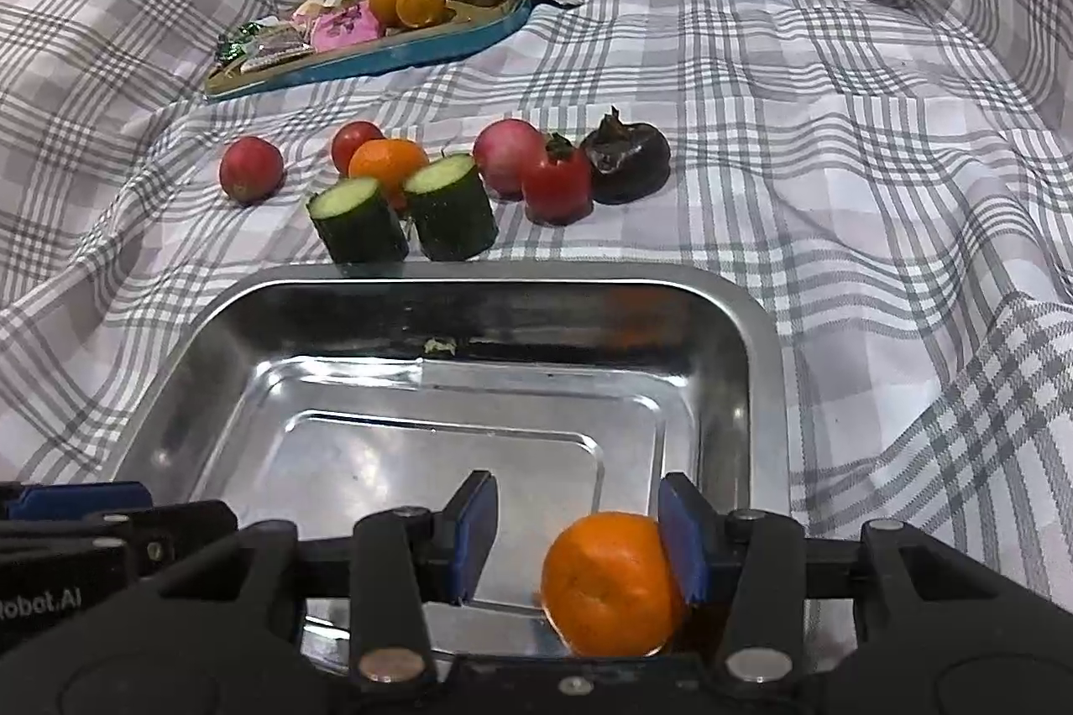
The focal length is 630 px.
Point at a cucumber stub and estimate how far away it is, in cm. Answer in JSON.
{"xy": [447, 197], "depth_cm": 25.6}
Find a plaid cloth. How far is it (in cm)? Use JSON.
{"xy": [961, 159], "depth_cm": 26.4}
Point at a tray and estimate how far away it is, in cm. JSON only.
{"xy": [321, 398], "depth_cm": 25.6}
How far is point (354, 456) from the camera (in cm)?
23.5
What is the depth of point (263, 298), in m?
0.265
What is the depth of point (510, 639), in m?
0.178
